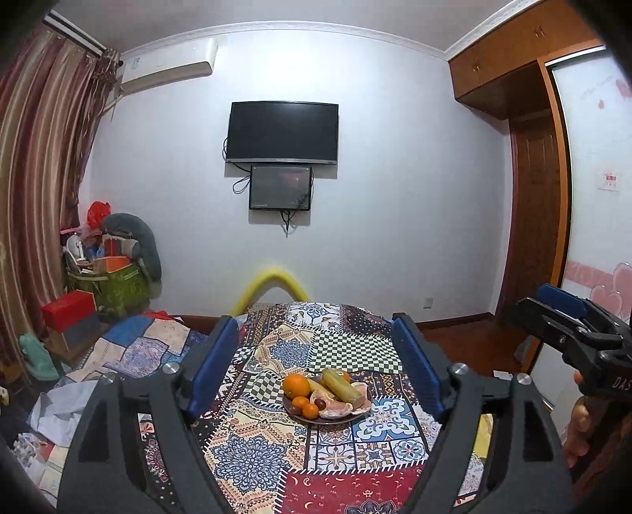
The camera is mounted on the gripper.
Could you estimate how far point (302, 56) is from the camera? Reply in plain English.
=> Roughly 4.4 feet.
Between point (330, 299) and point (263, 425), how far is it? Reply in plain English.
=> 4.6 feet
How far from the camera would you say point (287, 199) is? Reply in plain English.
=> Its depth is about 4.9 feet.
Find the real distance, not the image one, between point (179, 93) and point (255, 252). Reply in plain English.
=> Just about 4.5 feet.
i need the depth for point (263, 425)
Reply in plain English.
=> Approximately 1.2 feet.
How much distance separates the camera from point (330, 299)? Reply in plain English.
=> Roughly 5.7 feet from the viewpoint.
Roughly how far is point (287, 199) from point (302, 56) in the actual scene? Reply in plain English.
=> Somewhere around 3.7 feet.
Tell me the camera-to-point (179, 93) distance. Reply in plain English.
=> Maybe 4.3 feet.
